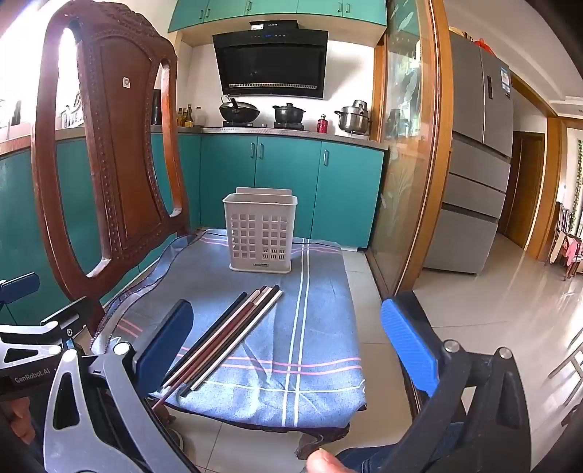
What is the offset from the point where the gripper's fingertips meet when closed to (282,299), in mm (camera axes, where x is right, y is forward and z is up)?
(-12, 266, -79)

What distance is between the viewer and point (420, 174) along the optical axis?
83.7 cm

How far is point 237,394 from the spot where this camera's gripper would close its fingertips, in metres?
0.182

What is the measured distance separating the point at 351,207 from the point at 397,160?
0.460 meters

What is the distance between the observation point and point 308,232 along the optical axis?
1580 mm

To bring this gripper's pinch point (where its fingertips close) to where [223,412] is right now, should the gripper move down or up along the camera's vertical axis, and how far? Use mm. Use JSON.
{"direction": "down", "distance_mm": 164}

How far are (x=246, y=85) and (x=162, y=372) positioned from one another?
205.6 cm

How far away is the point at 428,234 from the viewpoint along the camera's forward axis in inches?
40.70

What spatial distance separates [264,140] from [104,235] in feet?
4.145

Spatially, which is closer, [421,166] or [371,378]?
[371,378]

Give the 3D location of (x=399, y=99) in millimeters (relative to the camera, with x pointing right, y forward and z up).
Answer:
(705, 1102, 867)

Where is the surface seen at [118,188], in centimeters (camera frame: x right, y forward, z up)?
(-29.8, 30.6, 8.4)

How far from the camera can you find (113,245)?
28.8 cm

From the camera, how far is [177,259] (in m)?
0.456

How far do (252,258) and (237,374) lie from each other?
262 millimetres

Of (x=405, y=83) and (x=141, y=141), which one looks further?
(x=405, y=83)

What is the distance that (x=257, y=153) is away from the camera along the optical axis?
4.610ft

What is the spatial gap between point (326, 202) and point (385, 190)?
0.408 metres

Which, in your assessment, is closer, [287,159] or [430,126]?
[430,126]

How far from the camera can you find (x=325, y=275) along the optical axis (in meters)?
0.460

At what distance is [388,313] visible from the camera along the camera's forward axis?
8.9cm

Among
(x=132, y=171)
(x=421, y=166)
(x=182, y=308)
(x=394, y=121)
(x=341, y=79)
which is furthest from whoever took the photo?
(x=341, y=79)

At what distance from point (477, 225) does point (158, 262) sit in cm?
181.6

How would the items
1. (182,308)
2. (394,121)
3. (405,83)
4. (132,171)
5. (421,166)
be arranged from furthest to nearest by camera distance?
(394,121) > (405,83) > (421,166) > (132,171) > (182,308)

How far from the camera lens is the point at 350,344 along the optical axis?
0.916 feet

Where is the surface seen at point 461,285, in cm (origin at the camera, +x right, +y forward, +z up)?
(122.8, 121.8, -35.5)

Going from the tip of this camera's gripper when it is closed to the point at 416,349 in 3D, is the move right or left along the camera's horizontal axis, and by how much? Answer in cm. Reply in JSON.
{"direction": "right", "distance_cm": 4.6}
